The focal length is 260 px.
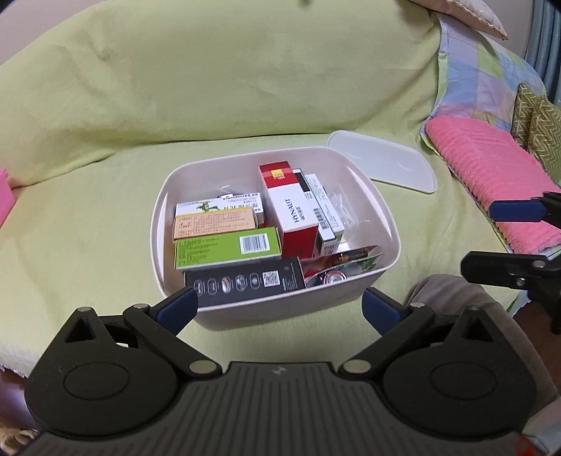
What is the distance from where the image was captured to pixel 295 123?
66.2 cm

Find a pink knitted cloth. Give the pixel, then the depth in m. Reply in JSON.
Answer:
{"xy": [490, 168], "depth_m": 0.506}

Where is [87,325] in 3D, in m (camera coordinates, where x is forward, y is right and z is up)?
(0.075, -0.074, -0.036)

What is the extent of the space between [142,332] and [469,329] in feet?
0.392

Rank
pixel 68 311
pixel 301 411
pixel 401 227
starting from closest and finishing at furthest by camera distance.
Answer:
1. pixel 301 411
2. pixel 68 311
3. pixel 401 227

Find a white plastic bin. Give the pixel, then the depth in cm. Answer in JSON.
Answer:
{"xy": [382, 225], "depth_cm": 32.4}

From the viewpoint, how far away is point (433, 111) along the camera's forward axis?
643 millimetres

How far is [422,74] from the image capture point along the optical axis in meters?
0.584

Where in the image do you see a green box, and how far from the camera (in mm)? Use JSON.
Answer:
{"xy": [228, 247], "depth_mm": 291}

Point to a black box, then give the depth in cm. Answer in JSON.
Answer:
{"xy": [244, 282], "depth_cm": 26.7}

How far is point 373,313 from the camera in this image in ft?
0.419

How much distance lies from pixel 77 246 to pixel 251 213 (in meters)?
0.386

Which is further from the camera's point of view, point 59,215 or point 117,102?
point 117,102

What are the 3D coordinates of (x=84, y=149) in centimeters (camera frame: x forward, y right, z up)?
(58.5, -57.5, 23.7)

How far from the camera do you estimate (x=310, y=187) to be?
398mm

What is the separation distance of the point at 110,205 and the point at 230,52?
440mm

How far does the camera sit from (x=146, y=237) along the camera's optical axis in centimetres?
44.1

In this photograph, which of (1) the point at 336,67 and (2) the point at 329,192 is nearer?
(2) the point at 329,192

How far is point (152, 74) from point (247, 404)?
27.00 inches

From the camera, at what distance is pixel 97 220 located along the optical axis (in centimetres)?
46.5

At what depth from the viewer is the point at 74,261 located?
39.1 cm
